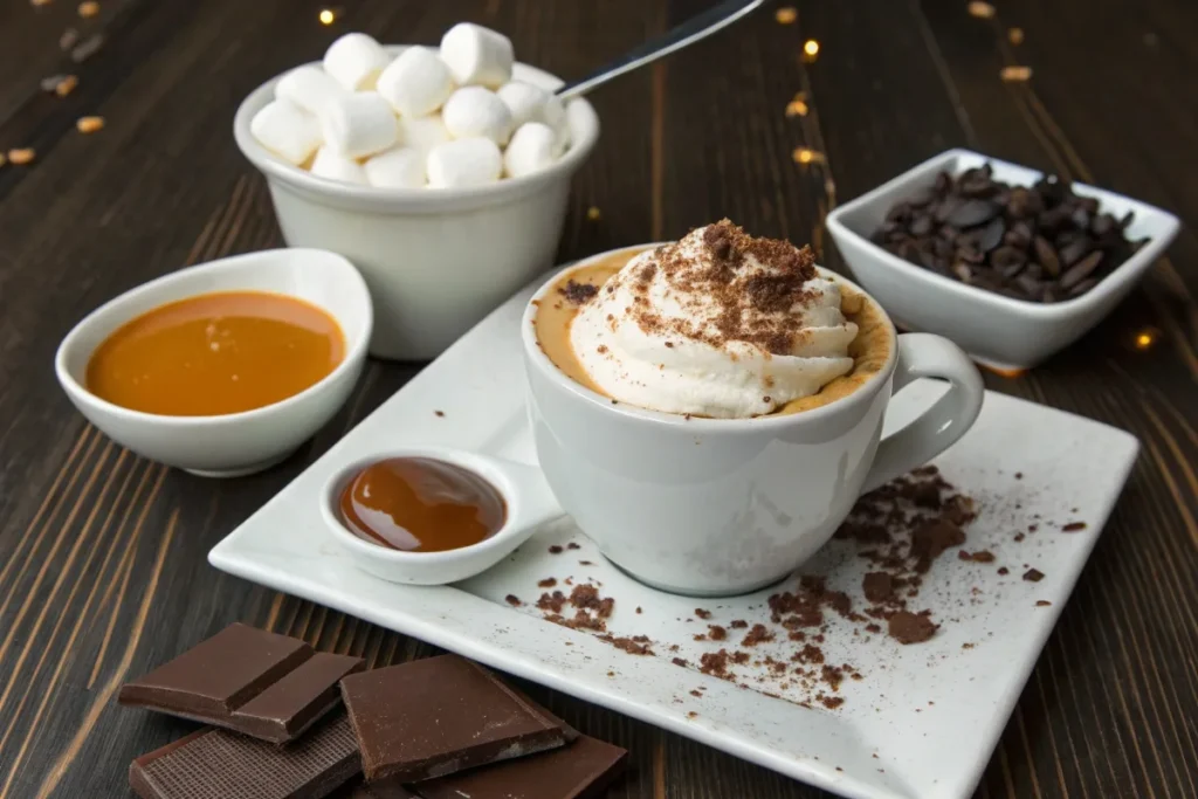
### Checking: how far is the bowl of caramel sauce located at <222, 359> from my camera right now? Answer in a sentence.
The bowl of caramel sauce located at <222, 359> has a depth from the camera of 52.7cm.

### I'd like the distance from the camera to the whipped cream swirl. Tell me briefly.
The whipped cream swirl is at a depth of 43.7cm.

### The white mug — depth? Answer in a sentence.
From the viewpoint of this photo, the white mug is 42.9cm away.

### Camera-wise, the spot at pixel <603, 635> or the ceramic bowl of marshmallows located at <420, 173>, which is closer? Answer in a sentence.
When the spot at pixel <603, 635> and the ceramic bowl of marshmallows located at <420, 173> are compared by distance to the camera, the closer is the spot at pixel <603, 635>.

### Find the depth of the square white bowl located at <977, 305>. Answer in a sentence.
The depth of the square white bowl located at <977, 305> is 55.5cm.

